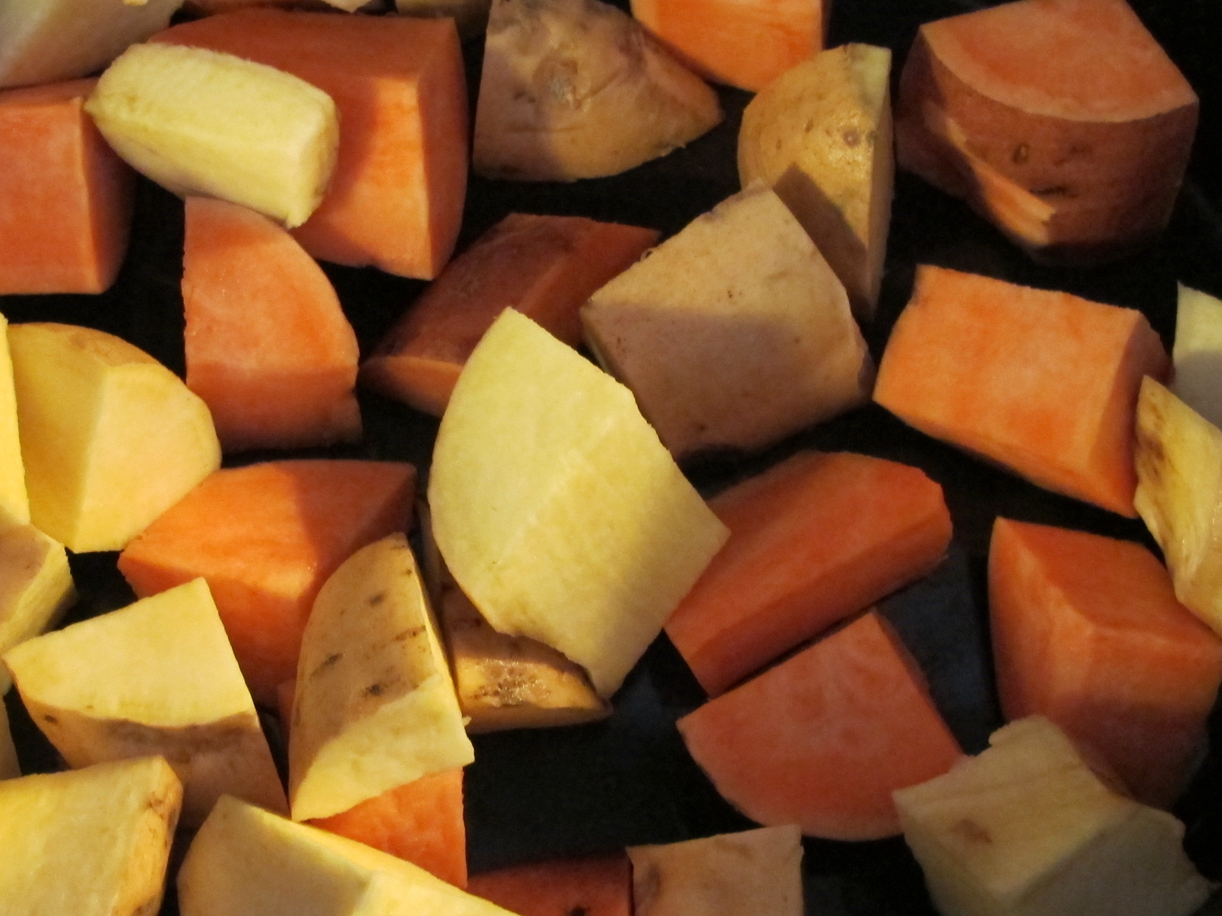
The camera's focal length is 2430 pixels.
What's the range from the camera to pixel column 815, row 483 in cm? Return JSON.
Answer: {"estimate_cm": 32}
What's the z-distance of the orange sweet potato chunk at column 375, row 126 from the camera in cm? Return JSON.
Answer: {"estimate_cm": 33}
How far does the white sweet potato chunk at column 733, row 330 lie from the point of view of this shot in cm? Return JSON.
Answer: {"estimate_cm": 32}
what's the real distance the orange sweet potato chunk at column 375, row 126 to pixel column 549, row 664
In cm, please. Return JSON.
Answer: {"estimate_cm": 8}
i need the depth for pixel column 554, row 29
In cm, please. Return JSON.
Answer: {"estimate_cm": 34}
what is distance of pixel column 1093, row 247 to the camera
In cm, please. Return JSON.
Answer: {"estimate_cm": 35}
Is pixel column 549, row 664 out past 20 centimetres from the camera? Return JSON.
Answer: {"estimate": true}
